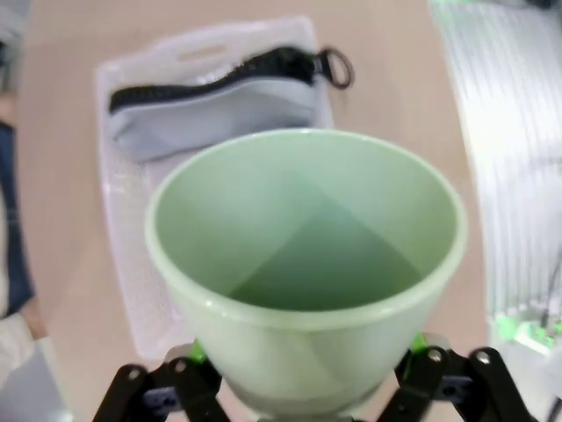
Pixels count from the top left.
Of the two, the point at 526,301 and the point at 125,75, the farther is the point at 526,301.
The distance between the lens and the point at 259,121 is 10.7 inches.
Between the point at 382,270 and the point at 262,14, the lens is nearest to the point at 382,270.
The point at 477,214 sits 13.0 inches from the camera.
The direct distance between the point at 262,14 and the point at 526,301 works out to 25.5 inches.
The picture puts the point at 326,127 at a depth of 10.4 inches.
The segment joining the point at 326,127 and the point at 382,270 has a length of 6.9 inches.
